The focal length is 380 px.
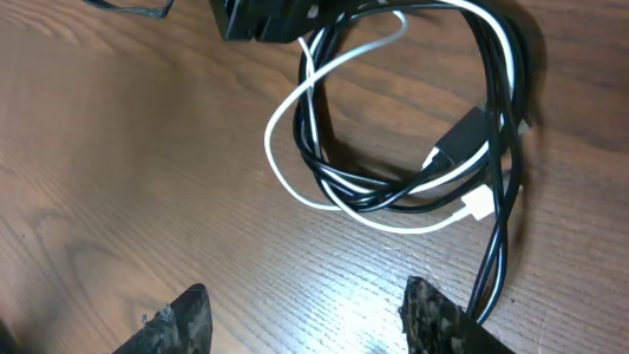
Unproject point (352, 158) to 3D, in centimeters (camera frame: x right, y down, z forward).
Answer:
(2.3, -1.1, 24.0)

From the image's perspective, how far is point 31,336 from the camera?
0.435 metres

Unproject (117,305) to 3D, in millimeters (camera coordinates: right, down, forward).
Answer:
(-188, 122, 353)

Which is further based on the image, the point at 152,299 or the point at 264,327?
the point at 152,299

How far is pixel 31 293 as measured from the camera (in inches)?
17.28

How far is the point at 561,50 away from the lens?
0.189 meters

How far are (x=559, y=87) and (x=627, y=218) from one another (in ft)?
0.217

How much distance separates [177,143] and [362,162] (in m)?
0.169

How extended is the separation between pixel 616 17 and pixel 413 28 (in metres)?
0.092

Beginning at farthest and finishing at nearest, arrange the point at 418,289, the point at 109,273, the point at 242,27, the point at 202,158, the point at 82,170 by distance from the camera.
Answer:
the point at 82,170 > the point at 109,273 > the point at 202,158 > the point at 242,27 > the point at 418,289

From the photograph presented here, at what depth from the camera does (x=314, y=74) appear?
24.6cm

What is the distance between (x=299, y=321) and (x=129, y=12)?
0.323 meters

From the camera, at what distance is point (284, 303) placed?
10.22 inches

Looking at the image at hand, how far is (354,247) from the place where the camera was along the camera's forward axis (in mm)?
236

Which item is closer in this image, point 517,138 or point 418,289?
point 418,289

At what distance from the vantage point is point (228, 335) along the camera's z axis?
28.3 cm

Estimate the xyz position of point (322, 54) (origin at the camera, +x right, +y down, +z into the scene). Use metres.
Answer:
(0.005, -0.078, 0.247)

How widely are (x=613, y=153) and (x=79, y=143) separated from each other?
444 mm

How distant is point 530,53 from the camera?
7.61 inches

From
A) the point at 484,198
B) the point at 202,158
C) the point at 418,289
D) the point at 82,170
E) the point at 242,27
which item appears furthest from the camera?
the point at 82,170

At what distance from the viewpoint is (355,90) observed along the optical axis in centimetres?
24.1

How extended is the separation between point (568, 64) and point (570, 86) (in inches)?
0.43

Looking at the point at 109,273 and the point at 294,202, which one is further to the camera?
the point at 109,273
